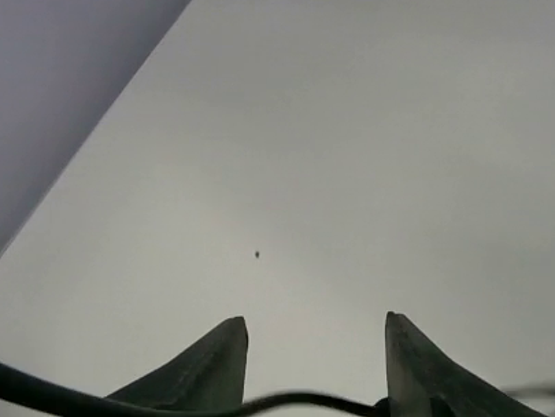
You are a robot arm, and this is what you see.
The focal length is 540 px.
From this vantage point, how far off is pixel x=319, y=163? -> 0.406 meters
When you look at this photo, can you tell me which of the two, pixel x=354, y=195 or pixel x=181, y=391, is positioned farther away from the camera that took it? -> pixel x=354, y=195
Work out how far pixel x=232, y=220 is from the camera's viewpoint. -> 0.434 meters
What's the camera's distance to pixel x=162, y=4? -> 0.701 meters
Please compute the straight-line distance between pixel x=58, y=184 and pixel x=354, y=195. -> 0.398 meters
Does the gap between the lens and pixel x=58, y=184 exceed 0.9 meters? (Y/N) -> N
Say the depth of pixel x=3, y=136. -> 0.660 meters
